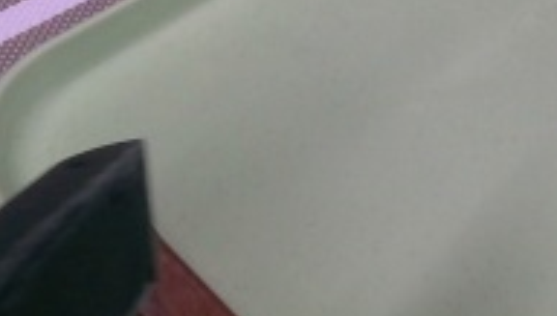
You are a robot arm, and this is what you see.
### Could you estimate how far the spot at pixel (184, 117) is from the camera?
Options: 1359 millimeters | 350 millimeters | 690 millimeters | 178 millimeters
178 millimeters

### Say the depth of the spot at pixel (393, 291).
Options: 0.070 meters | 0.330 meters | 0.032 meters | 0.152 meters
0.152 meters

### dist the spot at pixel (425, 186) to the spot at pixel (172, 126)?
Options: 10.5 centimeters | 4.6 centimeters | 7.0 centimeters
7.0 centimeters

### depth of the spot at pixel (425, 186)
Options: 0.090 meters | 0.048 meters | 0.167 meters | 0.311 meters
0.167 meters

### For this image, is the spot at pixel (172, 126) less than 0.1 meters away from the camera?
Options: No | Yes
No

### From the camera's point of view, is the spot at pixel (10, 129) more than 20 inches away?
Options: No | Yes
No

